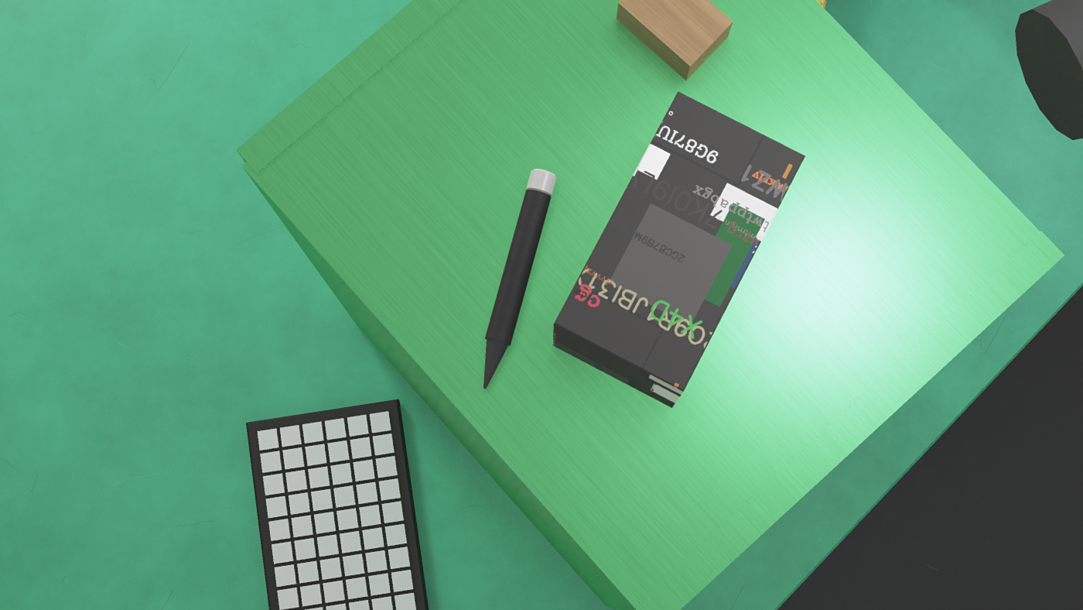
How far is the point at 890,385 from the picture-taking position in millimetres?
855

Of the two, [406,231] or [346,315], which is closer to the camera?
[406,231]

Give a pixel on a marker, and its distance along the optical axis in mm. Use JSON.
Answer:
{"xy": [517, 269], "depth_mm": 852}

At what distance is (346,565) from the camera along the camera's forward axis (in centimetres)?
136.0

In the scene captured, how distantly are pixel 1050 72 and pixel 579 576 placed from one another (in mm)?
564

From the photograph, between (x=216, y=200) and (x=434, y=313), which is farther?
(x=216, y=200)

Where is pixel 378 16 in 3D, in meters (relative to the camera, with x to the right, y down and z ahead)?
(-0.144, -0.256, 1.458)

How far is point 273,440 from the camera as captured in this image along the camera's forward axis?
1377 mm

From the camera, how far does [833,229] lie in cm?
87.0

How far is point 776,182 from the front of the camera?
2.619 feet

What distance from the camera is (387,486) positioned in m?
1.370

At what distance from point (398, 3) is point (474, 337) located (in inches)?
26.37

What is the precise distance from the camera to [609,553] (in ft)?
2.761

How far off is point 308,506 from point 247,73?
1.265ft

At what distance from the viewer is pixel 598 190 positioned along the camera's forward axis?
2.867 feet

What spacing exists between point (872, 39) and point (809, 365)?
670 millimetres

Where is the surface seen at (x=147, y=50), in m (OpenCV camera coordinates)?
(-0.349, -0.225, 1.453)
